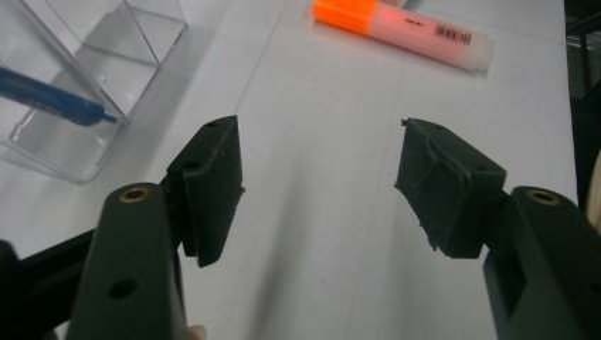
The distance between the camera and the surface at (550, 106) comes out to 194 millimetres.
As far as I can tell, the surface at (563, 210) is 71 millimetres from the camera.
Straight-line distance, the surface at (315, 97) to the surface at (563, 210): 141 millimetres.
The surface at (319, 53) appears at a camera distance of 204 millimetres.
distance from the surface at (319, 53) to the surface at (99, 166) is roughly 148 millimetres
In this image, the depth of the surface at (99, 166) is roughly 167 millimetres.
